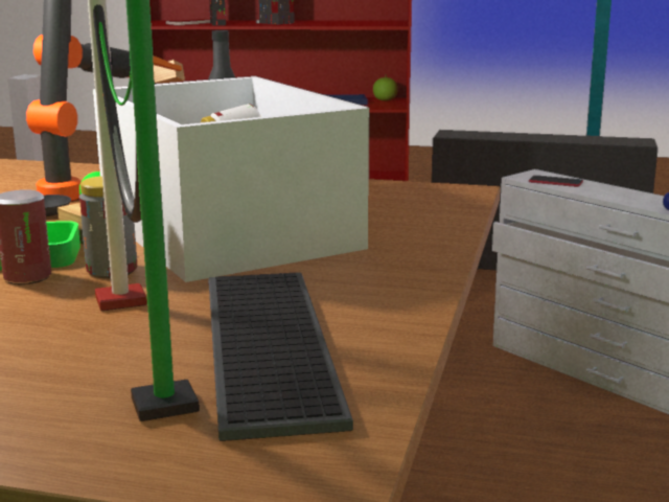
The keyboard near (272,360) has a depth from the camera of 1.03 metres.
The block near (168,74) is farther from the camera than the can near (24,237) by 0.75 metres.
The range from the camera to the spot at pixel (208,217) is 1.30 metres.
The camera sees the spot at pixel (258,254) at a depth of 1.36 metres.
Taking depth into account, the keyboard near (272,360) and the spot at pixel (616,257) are 1.72 metres apart.
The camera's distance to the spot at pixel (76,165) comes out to 2.01 metres.
